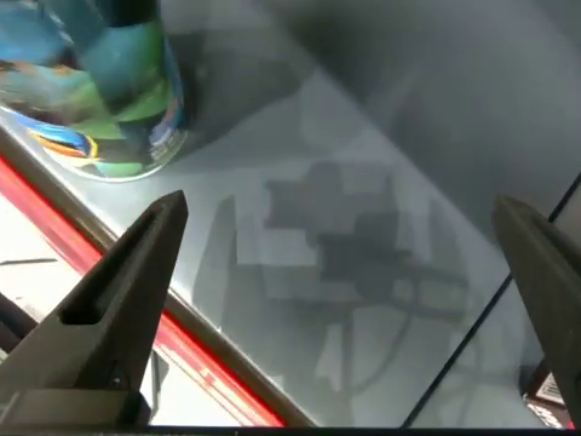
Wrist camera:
**Question:** Based on this photo, what's the distance between point (579, 296) and point (56, 70) in millimeters? Roughly is fine. Write numbers in words.
**Answer:** one hundred thirty-one millimetres

**Question:** Estimate depth: point (56, 70). Answer in millimeters. Roughly is fine. Write numbers in words.
**Answer:** one hundred one millimetres

**Question:** Tell me the distance from the camera to point (414, 339). Answer in millimeters. Roughly is fine. Write numbers in words.
**Answer:** two hundred seven millimetres

**Question:** Distance of point (574, 314) from the lens in millimeters? Roughly is fine. Write numbers in words.
**Answer:** seventy-nine millimetres

**Question:** Judge whether point (579, 296) lies more than 40 millimetres away from the camera.
**Answer:** yes

**Question:** At what distance from the camera does point (251, 87) appear in millimeters? Roughly is fine. Write numbers in words.
**Answer:** two hundred seventeen millimetres

